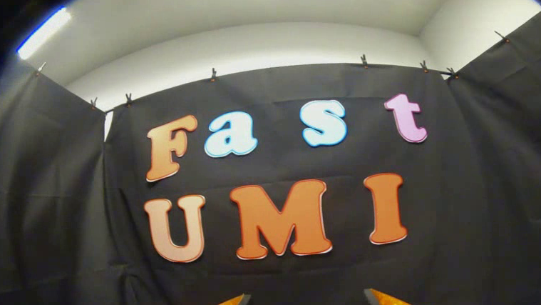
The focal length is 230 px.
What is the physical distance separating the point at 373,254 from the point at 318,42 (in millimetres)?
1546

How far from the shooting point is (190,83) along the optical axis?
1348 millimetres

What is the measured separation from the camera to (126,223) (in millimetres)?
1034

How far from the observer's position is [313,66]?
4.153ft

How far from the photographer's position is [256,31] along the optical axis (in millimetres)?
1612

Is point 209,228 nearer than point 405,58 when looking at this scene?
Yes

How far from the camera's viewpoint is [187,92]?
132.4cm

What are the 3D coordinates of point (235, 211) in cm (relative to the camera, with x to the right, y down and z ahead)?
(-15.1, 27.3, 94.3)

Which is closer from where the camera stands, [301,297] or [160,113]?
[301,297]

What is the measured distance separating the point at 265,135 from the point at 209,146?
27.3 cm

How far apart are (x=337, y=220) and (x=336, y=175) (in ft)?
0.707

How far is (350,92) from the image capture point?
1144 millimetres

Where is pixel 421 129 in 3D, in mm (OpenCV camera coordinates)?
(736, -173, 996)

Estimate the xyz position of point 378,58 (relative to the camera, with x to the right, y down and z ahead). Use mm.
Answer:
(678, -779, 1366)

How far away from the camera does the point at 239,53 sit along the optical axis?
4.866 feet

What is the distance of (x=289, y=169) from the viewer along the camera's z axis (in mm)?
983

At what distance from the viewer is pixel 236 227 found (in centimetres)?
91.3

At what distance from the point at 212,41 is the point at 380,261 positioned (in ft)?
6.480

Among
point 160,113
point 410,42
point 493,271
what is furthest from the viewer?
point 410,42

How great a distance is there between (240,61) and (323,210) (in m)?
1.192

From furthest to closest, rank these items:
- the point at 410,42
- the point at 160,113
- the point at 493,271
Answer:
the point at 410,42 > the point at 160,113 > the point at 493,271

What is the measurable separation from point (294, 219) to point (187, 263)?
1.782 ft

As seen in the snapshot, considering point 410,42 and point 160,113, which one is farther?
point 410,42
